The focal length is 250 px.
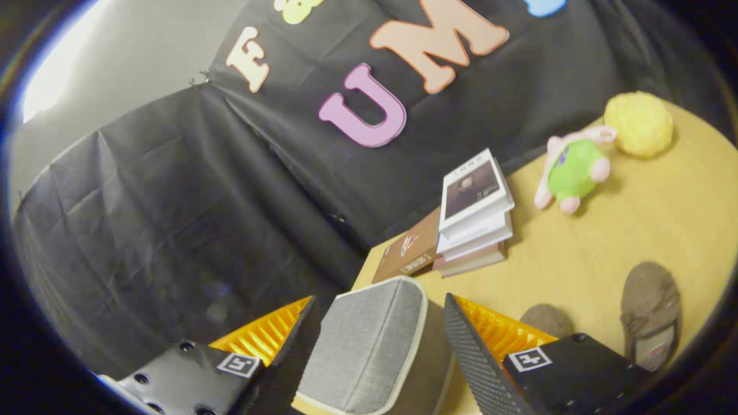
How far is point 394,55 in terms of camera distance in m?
0.68

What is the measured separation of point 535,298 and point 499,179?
0.990 feet

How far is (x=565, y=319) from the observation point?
0.25m

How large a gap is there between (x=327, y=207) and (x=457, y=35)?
0.96m

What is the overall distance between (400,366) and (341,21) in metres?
1.06

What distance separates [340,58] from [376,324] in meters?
0.92

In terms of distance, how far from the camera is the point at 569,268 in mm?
315

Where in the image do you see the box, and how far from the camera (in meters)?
(370, 346), 0.278 meters

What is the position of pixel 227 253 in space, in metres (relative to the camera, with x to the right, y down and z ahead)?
(-0.534, 0.200, 0.834)

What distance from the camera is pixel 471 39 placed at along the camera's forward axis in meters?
0.54

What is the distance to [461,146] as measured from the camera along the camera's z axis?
0.80 m

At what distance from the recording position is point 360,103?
852 mm

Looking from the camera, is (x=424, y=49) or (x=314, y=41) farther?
(x=314, y=41)

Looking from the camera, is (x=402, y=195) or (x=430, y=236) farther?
(x=402, y=195)

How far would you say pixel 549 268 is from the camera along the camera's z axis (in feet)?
1.15

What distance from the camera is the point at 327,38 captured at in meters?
0.71

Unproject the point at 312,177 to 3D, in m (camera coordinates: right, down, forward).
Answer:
(-0.255, -0.153, 1.108)
